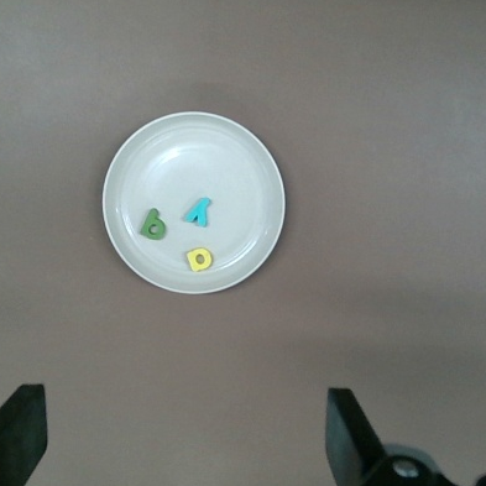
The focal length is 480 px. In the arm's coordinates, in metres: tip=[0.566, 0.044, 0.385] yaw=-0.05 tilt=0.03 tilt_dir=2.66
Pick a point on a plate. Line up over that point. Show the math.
Plate: at (189, 157)
Going straight down, the gripper lands at: (218, 242)
Offset right in the picture ≈ -0.031 m
Offset up in the picture ≈ 0.096 m
Picture right, in the arm's axes = (cos(yaw), sin(yaw)) = (cos(-0.05), sin(-0.05)) = (0.999, -0.050)
Picture up, in the arm's axes = (-sin(yaw), cos(yaw)) = (0.050, 0.999)
Move = offset right × picture right + offset up × picture up = -0.031 × (0.999, -0.050) + 0.096 × (0.050, 0.999) = (-0.026, 0.097) m
New position = tip + move = (0.566, 0.044) + (-0.026, 0.097) = (0.540, 0.141) m
Length of the move = √((-0.026)² + 0.097²) = 0.100 m
Lined up before moving (within 0.02 m)? 0.100 ≥ 0.02, so no
